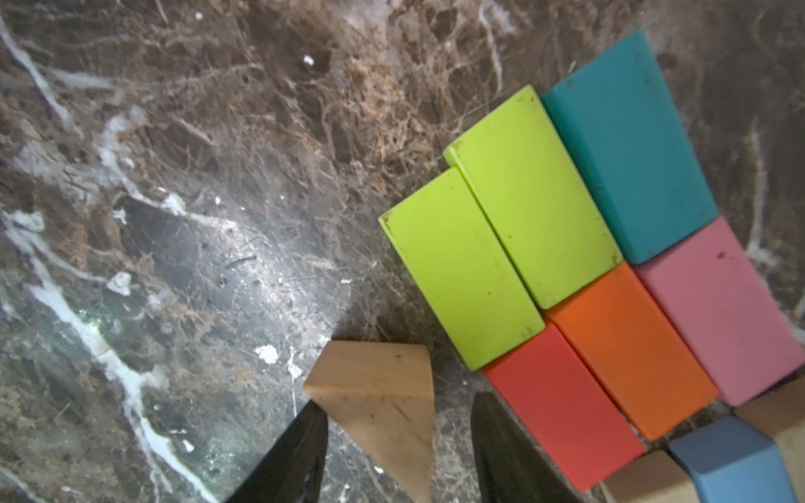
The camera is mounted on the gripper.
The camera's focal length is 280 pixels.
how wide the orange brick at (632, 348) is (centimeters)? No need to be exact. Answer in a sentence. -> It's about 3 cm across.
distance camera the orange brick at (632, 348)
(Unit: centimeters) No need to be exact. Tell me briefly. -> Maybe 10 cm.
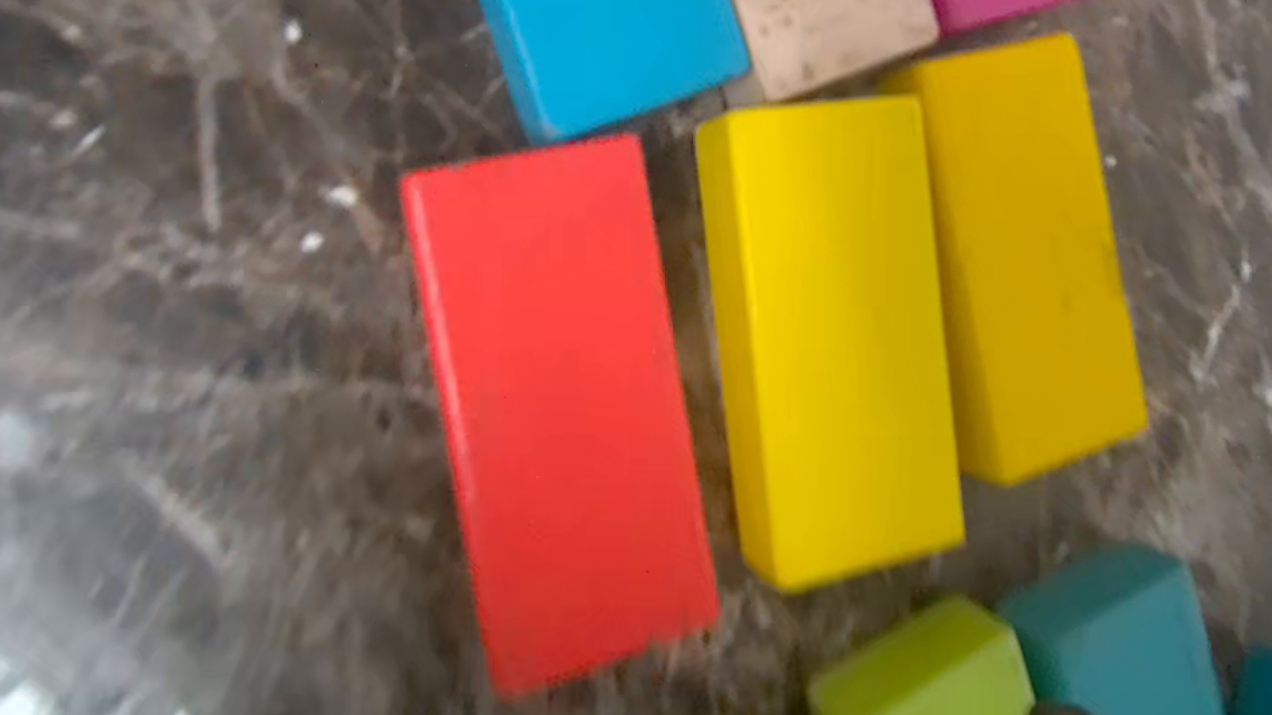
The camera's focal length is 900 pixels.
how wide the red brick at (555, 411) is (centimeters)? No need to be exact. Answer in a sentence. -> It's about 3 cm across.
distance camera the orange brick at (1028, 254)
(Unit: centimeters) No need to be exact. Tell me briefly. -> Maybe 13 cm.
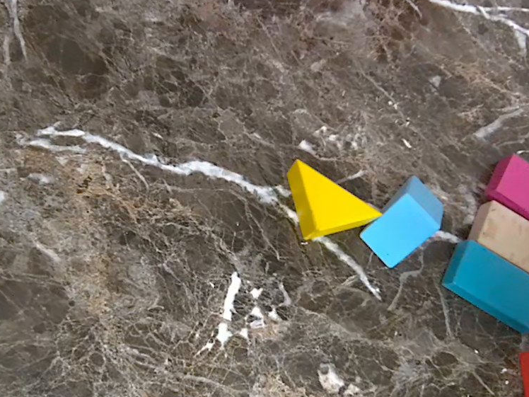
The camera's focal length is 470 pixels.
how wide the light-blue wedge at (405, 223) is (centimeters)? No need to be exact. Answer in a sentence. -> It's about 3 cm across.
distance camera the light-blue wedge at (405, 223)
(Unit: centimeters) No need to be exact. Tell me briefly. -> Maybe 28 cm.
